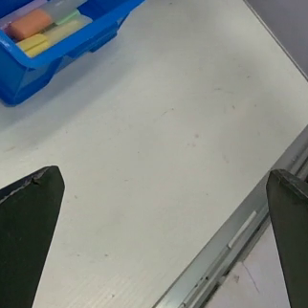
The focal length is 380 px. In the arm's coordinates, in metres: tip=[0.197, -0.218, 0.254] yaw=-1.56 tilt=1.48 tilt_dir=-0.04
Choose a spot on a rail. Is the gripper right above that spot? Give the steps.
Rail: at (261, 227)
Spot straight below the gripper: (20, 282)
Offset right in the image ≈ 0.285 m
Offset up in the image ≈ 0.105 m
Image right, in the arm's axes = (cos(yaw), sin(yaw)) = (cos(-1.56), sin(-1.56)) = (0.011, -1.000)
Image up, in the arm's axes = (-sin(yaw), cos(yaw)) = (1.000, 0.011)
Move = offset right * image right + offset up * image up = 0.285 * (0.011, -1.000) + 0.105 * (1.000, 0.011) = (0.108, -0.284) m
New position = tip + move = (0.197, -0.218) + (0.108, -0.284) = (0.305, -0.502) m
Distance to move = sqrt(0.108^2 + (-0.284)^2) = 0.304 m
Lined up (within 0.02 m)? 0.304 >= 0.02, so no
